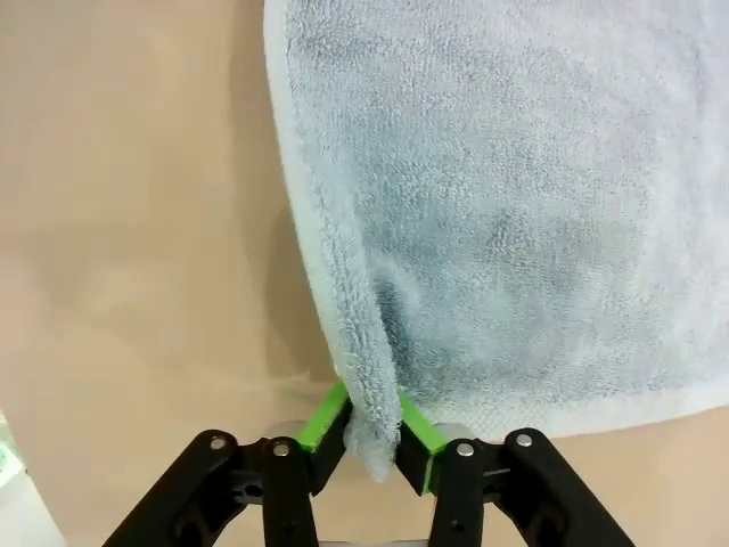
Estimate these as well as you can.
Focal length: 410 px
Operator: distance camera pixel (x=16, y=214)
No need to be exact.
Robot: roughly 13 centimetres
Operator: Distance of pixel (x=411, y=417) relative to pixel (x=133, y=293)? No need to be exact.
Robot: roughly 11 centimetres
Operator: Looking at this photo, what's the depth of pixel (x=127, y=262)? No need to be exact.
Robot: roughly 13 centimetres
